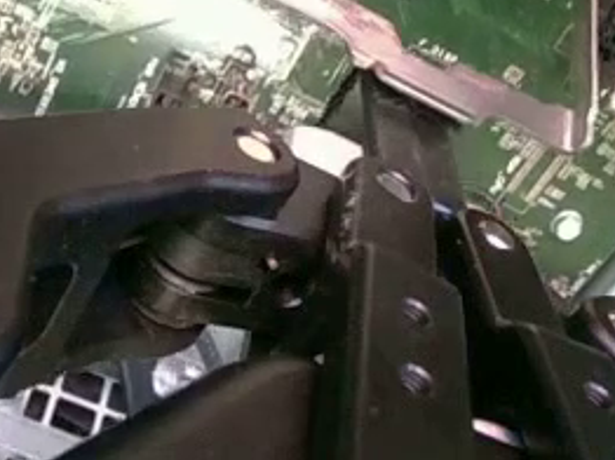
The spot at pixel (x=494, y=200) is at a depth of 227 mm.
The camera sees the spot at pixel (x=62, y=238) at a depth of 89 mm.
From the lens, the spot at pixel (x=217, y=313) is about 112 mm away.
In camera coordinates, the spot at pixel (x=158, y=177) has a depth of 99 mm.
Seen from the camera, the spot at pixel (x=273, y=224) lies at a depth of 113 mm.
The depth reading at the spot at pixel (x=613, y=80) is 199 mm.
